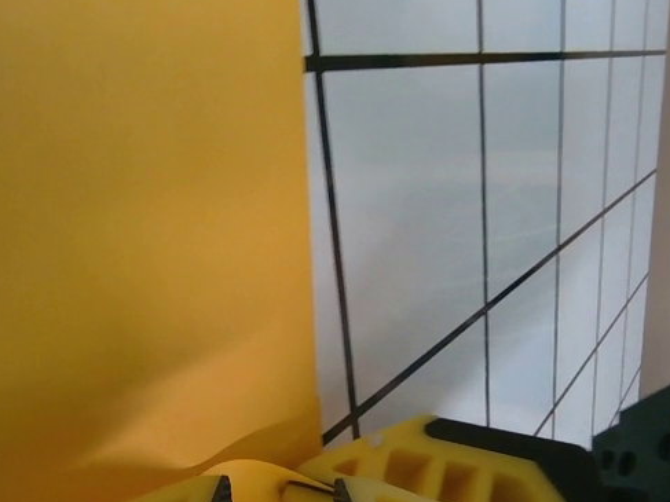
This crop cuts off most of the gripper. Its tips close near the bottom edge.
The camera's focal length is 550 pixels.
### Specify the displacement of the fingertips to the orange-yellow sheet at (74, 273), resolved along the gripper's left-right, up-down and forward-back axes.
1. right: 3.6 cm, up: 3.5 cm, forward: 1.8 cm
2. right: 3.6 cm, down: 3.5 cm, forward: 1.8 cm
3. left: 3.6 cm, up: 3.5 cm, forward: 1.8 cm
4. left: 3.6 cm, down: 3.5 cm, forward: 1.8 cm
3.

